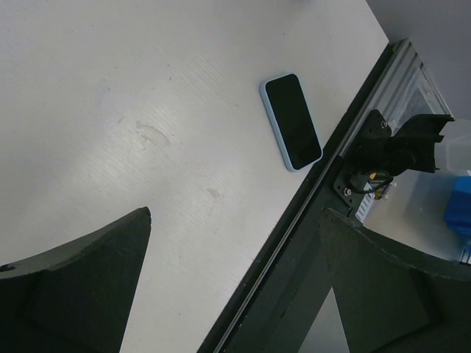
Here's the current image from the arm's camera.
Seen from the wrist camera, the phone at pixel [285, 103] is offset from the fingertips by 76 millimeters right.
The approach depth from the fingertips to the phone at pixel [285, 103] is about 298 millimeters.
